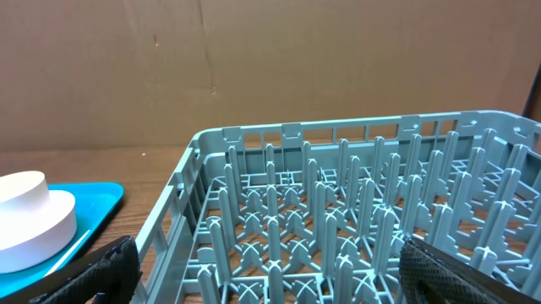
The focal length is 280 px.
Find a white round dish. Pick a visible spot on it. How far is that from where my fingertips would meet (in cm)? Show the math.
Where the fingertips would meet: pixel (267, 251), depth ≈ 9.5 cm
White round dish: pixel (30, 224), depth ≈ 32.1 cm
Forward = object depth - fingertip depth = 32.1 - 9.5 = 22.6 cm
Right of the fingertips ≈ -28.0 cm
Down from the fingertips ≈ 5.2 cm
Total distance = √(forward² + right² + down²) = √(22.6² + (-28.0)² + 5.2²) = 36.4 cm
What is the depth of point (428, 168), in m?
0.359
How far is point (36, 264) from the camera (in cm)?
33.2
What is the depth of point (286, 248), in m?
0.324
